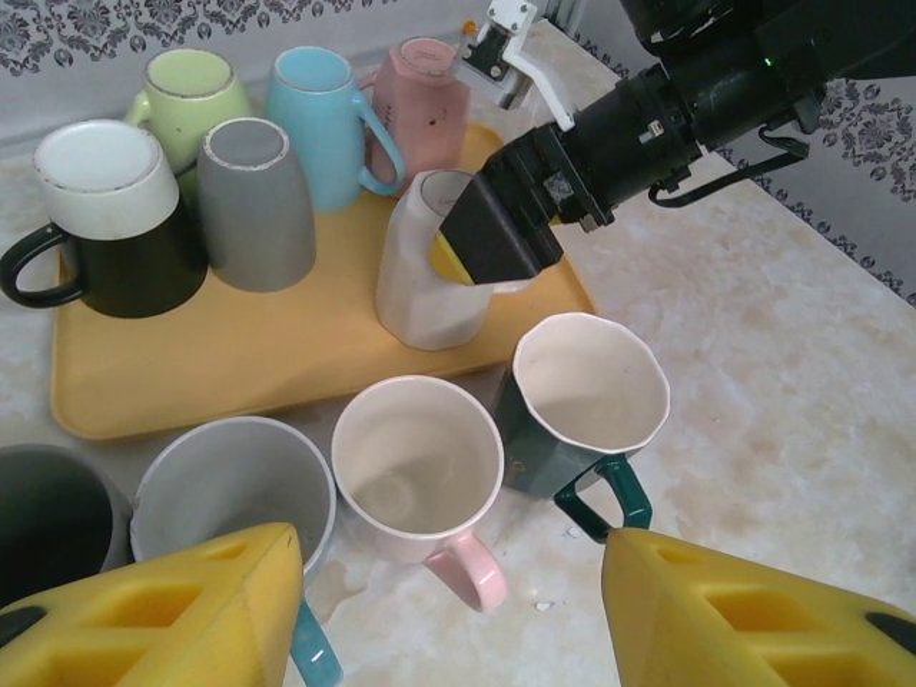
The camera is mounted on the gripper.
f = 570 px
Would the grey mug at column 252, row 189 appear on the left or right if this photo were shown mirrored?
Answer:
right
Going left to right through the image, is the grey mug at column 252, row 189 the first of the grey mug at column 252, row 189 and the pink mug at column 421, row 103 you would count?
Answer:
yes
